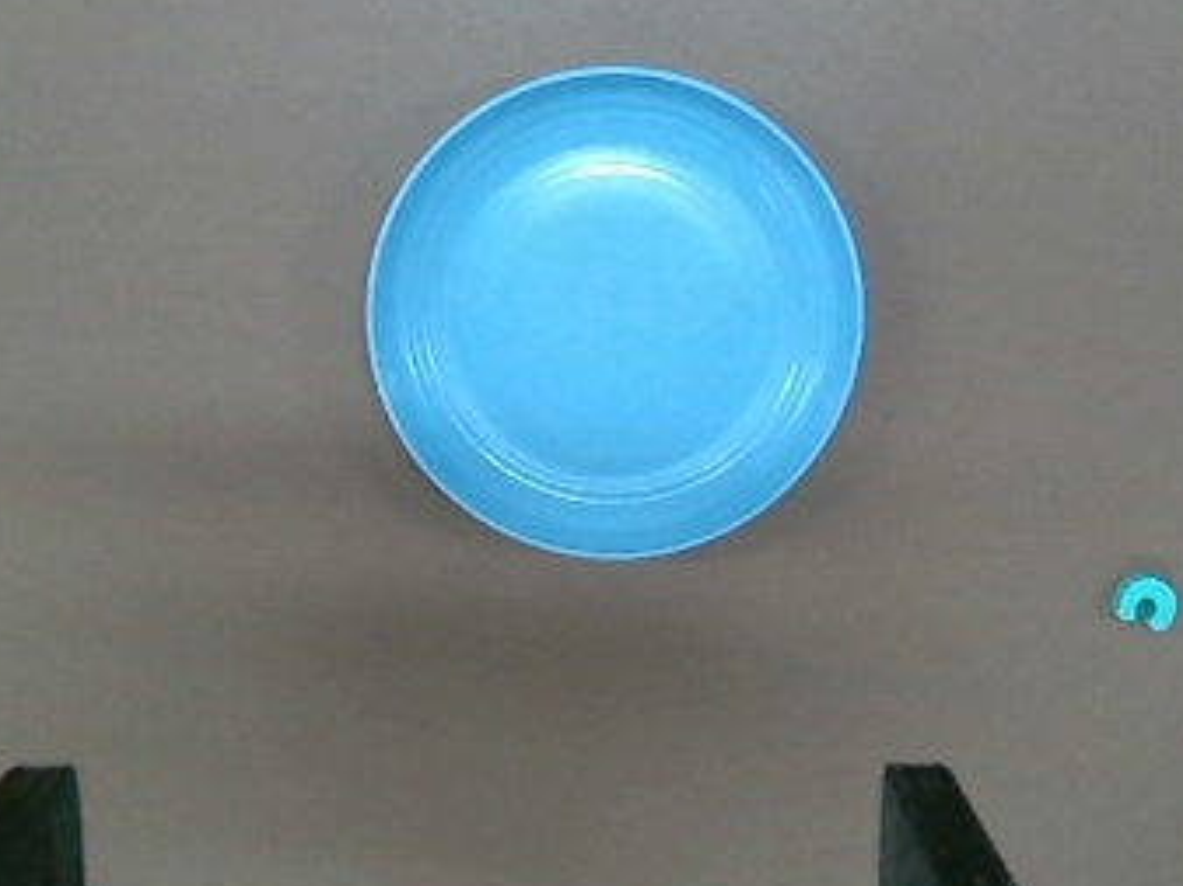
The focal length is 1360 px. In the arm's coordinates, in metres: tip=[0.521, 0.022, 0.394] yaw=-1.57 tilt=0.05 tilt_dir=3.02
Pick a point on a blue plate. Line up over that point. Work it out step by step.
Blue plate: at (617, 274)
Spot straight below the gripper: (552, 303)
Offset right in the picture ~ 0.027 m
Offset up in the picture ~ 0.011 m
Picture right, in the arm's axes = (cos(yaw), sin(yaw)) = (cos(-1.57), sin(-1.57)) = (0.001, -1.000)
Picture up, in the arm's axes = (-sin(yaw), cos(yaw)) = (1.000, 0.001)
Move = offset right * picture right + offset up * picture up = 0.027 * (0.001, -1.000) + 0.011 * (1.000, 0.001) = (0.011, -0.027) m
Goal = tip + move = (0.521, 0.022) + (0.011, -0.027) = (0.532, -0.005) m
Length of the move = sqrt(0.011**2 + (-0.027)**2) = 0.029 m
Lined up to begin with (within 0.02 m)? 0.029 >= 0.02, so no
